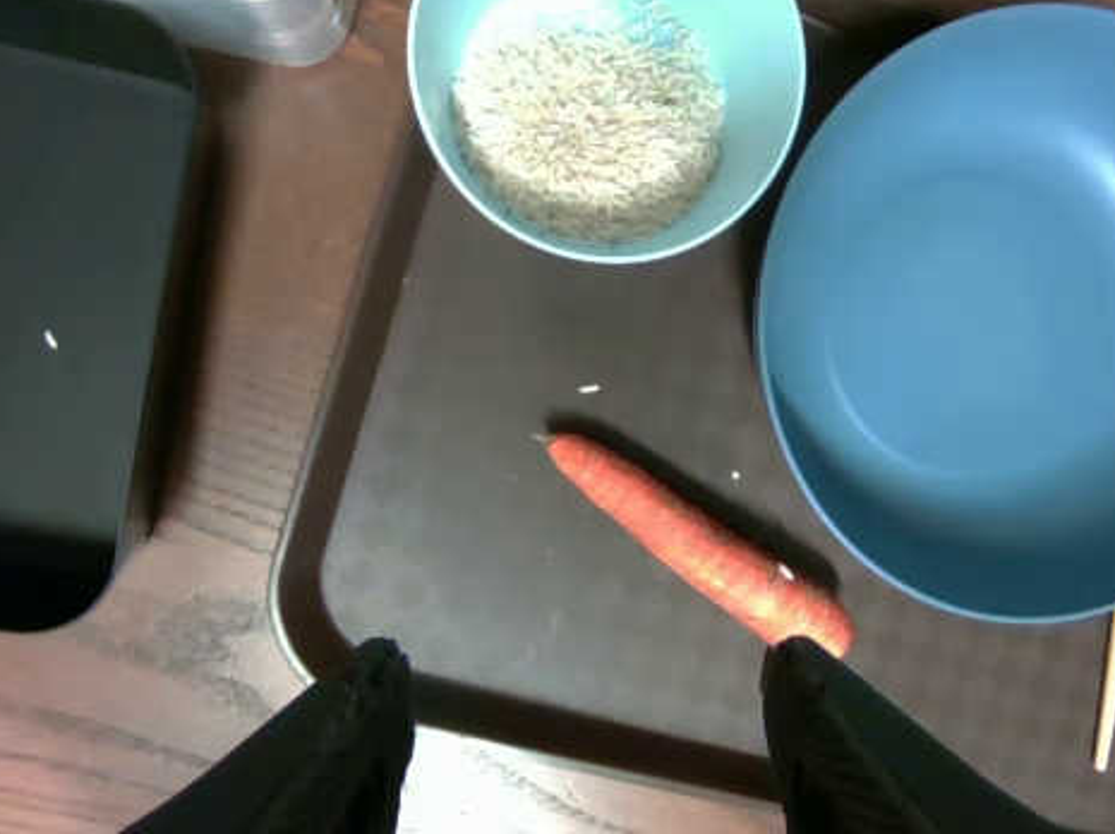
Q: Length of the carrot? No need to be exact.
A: 5 inches
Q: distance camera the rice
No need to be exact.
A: 10 inches
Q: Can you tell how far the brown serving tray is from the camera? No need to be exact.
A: 11 inches
